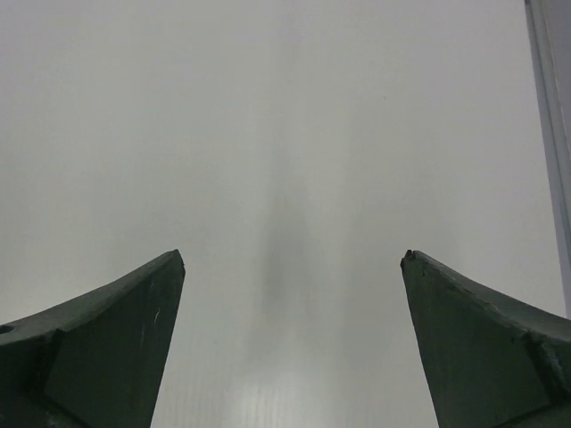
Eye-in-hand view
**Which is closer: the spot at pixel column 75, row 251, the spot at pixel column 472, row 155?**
The spot at pixel column 75, row 251

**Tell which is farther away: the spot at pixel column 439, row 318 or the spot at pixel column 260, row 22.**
The spot at pixel column 260, row 22

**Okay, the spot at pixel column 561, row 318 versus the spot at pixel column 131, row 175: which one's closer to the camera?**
The spot at pixel column 561, row 318

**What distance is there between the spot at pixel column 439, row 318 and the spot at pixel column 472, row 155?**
28.7cm

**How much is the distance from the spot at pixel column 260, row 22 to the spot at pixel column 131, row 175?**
18.4cm

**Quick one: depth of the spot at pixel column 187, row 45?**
33.2cm

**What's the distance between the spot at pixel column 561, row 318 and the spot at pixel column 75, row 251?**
27.7cm

